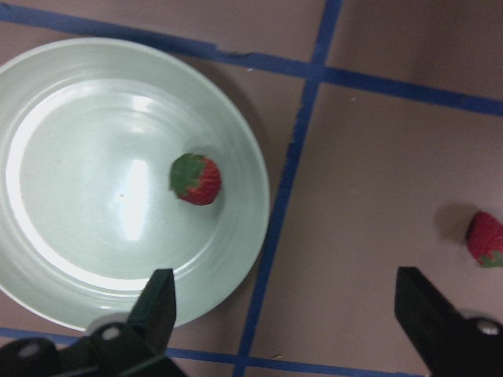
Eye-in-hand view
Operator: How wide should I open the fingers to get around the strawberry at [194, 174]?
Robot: Around 3.1 cm.
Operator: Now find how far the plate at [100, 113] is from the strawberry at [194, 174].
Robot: Around 7.2 cm.
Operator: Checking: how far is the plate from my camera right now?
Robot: Around 22.7 cm.
